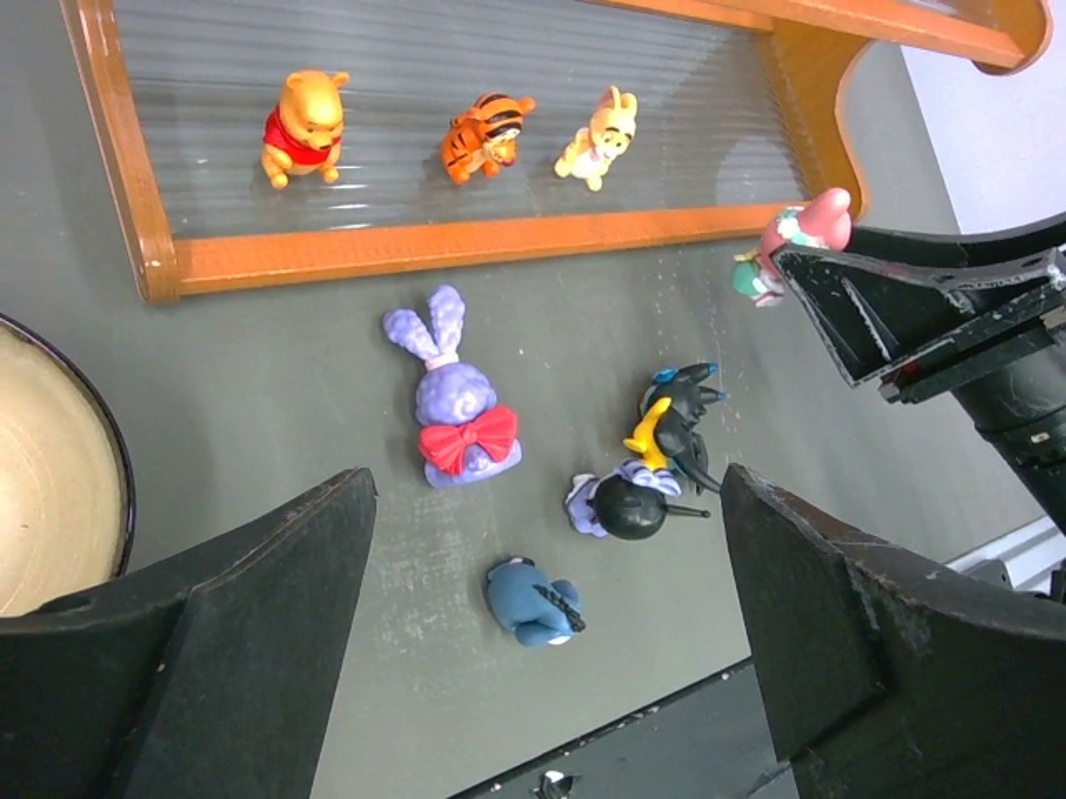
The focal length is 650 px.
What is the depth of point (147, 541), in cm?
23.7
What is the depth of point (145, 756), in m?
0.07
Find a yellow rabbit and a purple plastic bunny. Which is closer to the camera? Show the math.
Yellow rabbit: pixel (587, 158), depth ≈ 35.5 cm
Purple plastic bunny: pixel (468, 445), depth ≈ 28.3 cm
Compare the depths: 28.3 < 35.5
Closer to the camera: purple plastic bunny
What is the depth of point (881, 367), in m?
0.32
